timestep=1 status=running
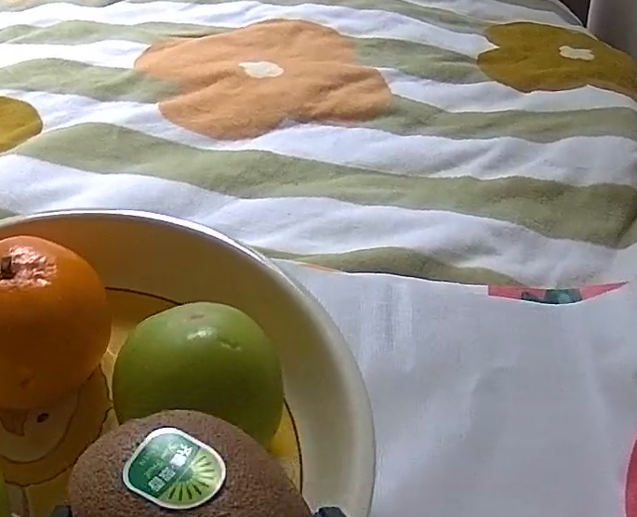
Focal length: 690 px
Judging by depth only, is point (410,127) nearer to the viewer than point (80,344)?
No.
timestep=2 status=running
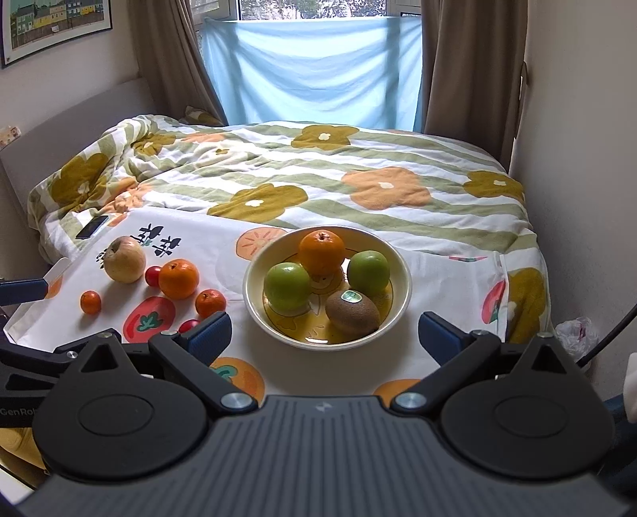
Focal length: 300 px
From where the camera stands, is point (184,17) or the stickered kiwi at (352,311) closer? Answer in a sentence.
Pretty sure it's the stickered kiwi at (352,311).
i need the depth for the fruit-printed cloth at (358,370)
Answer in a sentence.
It's 0.290m away.
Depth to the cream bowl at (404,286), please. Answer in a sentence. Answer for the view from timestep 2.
It's 0.339m away.
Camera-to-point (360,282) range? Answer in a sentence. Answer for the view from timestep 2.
I'd say 0.345m.
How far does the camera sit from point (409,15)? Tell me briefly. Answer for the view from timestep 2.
Somewhere near 1.136m.
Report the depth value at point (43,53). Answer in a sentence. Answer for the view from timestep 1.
It's about 0.790m away.
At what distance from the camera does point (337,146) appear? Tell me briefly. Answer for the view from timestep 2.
Roughly 1.165m.
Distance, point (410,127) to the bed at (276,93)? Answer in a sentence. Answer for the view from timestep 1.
My estimate is 0.148m.
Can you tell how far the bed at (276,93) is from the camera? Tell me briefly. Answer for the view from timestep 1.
About 0.745m from the camera.
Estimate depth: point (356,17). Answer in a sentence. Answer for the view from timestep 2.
The depth is 1.204m.
